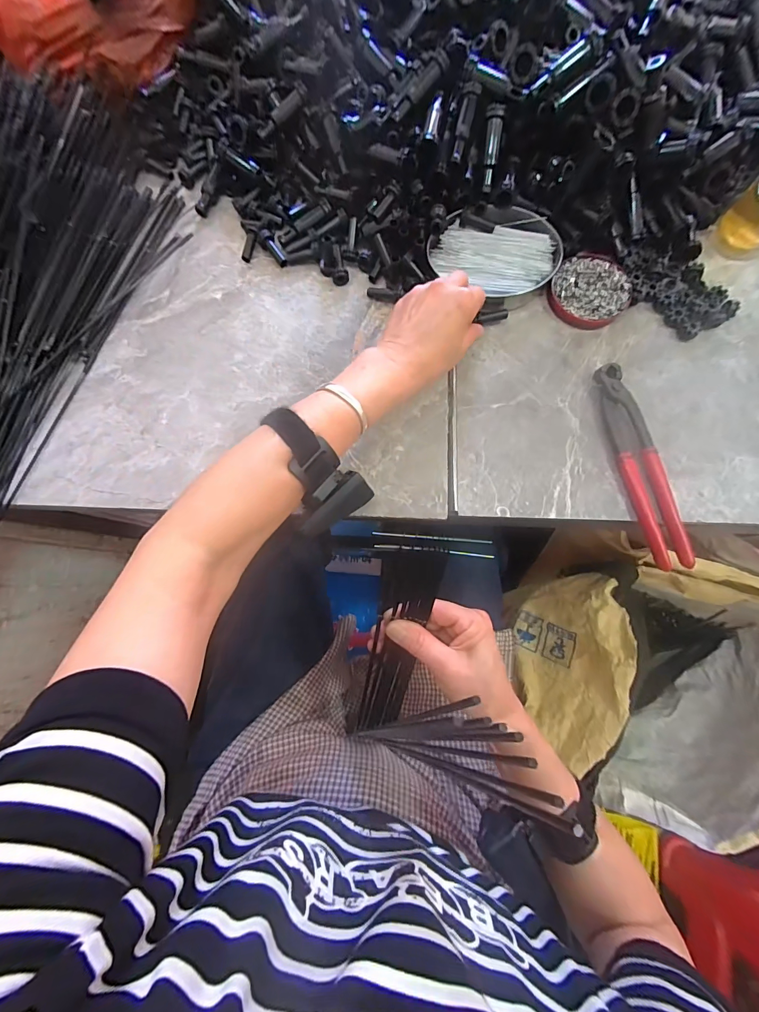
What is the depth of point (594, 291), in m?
0.40
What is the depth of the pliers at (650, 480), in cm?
36.4
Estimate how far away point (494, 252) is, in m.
0.39
